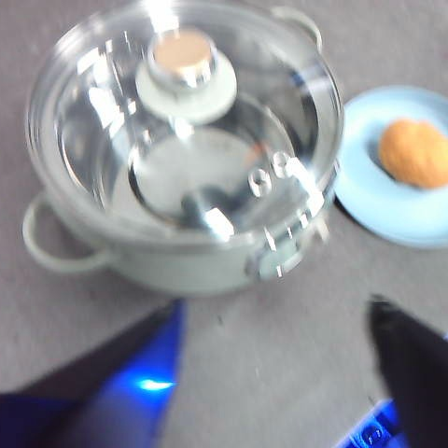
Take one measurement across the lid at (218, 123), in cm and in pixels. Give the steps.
Physical size: about 23.8 cm
Edge pixels: (28, 123), (341, 123)
Size in the image = 341 - 28 = 313 px
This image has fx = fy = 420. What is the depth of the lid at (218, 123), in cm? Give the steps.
Depth = focal length * physical size / size in the image = 420 * 23.8 / 313 = 31.9 cm
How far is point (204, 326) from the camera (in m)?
0.404
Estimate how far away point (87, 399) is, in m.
0.077
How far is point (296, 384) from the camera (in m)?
0.390
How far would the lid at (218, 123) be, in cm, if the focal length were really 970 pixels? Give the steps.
Depth = focal length * physical size / size in the image = 970 * 23.8 / 313 = 73.8 cm
